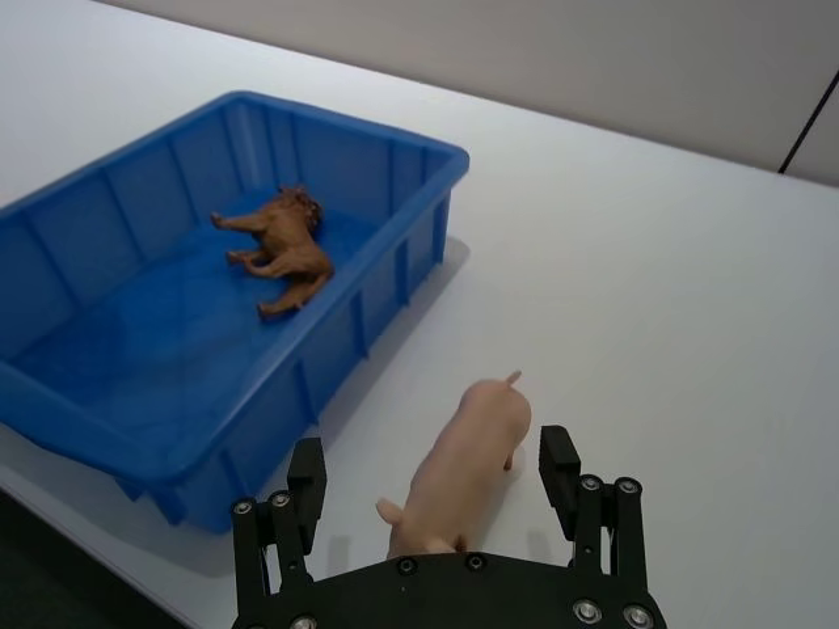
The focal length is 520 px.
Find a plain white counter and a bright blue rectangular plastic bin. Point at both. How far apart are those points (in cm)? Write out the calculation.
Plain white counter: at (656, 262), depth ≈ 35.2 cm
Bright blue rectangular plastic bin: at (355, 126), depth ≈ 32.4 cm
Gap across the image ≈ 21.9 cm
Depth gap = 35.2 - 32.4 = 2.8 cm
Distance = sqrt(gap across the image^2 + depth gap^2) = sqrt(21.9^2 + 2.8^2) = 22.1 cm
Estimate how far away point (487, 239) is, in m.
0.364
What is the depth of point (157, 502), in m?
0.196
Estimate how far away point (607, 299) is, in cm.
32.6
